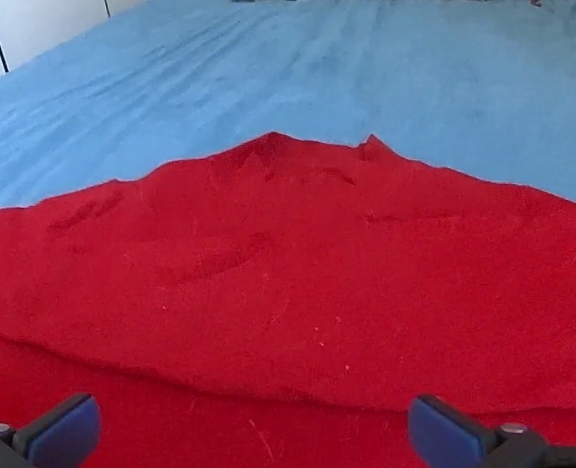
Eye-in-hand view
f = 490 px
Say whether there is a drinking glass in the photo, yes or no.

No, there isn't.

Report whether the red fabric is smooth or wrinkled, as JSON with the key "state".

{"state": "wrinkled"}

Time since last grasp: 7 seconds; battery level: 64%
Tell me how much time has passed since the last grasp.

It has been 7 seconds since the last grasp.

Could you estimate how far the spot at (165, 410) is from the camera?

approx. 20.9 centimetres

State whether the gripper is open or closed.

The gripper is open.

